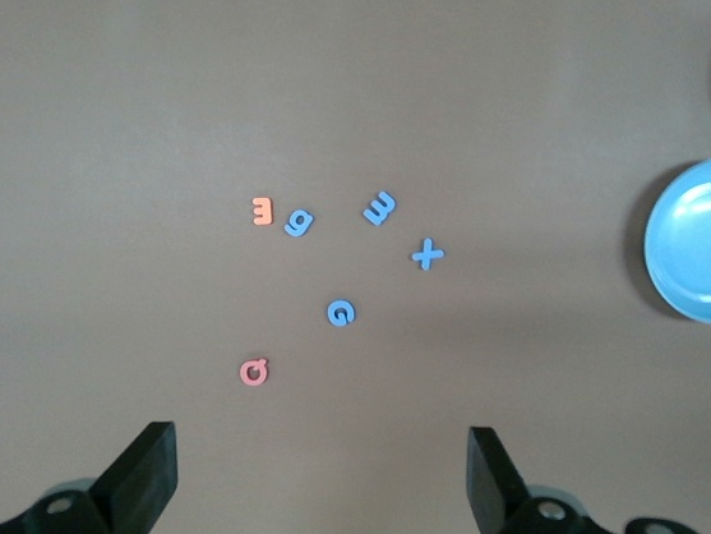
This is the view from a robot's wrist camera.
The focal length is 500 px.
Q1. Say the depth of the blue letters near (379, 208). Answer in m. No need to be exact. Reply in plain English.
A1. I'd say 0.59 m.

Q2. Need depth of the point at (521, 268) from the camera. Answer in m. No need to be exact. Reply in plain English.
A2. The camera is 0.61 m from the point at (521, 268).

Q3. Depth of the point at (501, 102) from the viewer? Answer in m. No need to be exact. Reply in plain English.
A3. The depth is 0.58 m.

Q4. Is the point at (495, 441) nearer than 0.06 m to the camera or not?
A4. no

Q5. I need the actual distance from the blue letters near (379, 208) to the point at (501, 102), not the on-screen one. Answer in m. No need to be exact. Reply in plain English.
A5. Approximately 0.19 m.

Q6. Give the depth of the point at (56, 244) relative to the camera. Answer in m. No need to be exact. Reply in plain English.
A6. Its depth is about 0.60 m.

